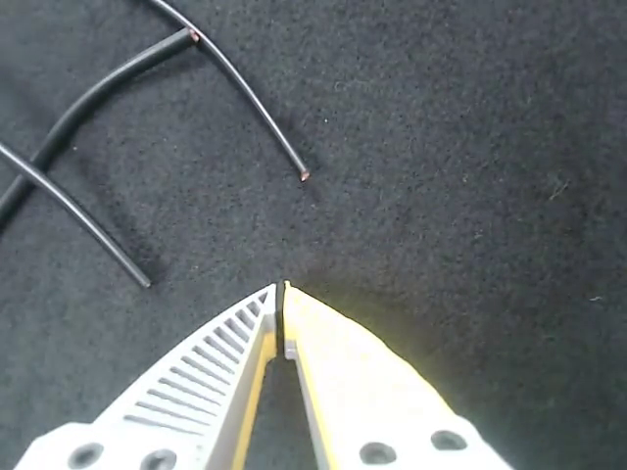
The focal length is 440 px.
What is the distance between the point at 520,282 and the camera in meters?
0.133

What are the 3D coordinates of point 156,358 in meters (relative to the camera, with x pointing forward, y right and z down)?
(0.135, -0.044, 0.039)

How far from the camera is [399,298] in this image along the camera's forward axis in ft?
0.439

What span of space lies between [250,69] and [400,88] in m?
0.047

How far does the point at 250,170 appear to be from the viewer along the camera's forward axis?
138 mm

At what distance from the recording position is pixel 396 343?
0.436 feet

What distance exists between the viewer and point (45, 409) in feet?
0.443

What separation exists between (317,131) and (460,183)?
46 millimetres

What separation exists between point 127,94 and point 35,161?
0.117ft

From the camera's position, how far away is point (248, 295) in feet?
0.443

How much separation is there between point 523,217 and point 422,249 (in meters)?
0.032

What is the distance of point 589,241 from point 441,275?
4.5cm

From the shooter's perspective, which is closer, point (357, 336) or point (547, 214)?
point (357, 336)

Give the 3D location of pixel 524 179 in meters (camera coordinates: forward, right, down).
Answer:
(0.135, 0.067, -0.015)

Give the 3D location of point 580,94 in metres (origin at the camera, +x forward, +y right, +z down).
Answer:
(0.136, 0.085, -0.041)

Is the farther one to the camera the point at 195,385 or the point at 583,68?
the point at 583,68

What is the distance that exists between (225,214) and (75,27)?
0.077 meters

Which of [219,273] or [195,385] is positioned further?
[219,273]

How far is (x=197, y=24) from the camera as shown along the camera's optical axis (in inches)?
5.55

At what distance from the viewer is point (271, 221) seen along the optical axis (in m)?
0.136

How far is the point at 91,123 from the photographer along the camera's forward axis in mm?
140
